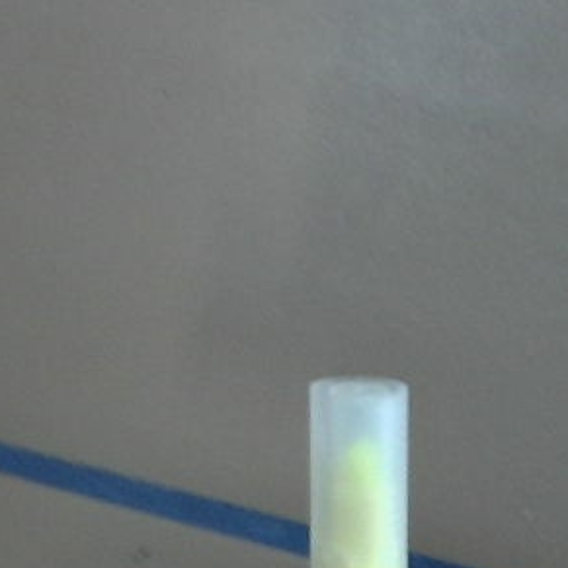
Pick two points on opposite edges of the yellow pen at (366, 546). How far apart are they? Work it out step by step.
Actual span ≈ 1.5 cm
Endpoints: (311, 546), (406, 546)
Span in the image = 406 - 311 = 95 px
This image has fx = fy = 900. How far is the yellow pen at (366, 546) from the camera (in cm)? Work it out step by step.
Distance = focal length · actual span / span in the image = 900 · 1.5 / 95 = 14.2 cm
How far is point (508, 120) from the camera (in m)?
0.320
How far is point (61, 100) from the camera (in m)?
0.329
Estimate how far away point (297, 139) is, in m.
0.322
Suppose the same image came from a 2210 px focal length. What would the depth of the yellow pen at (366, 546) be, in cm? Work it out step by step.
Distance = focal length · actual span / span in the image = 2210 · 1.5 / 95 = 34.9 cm
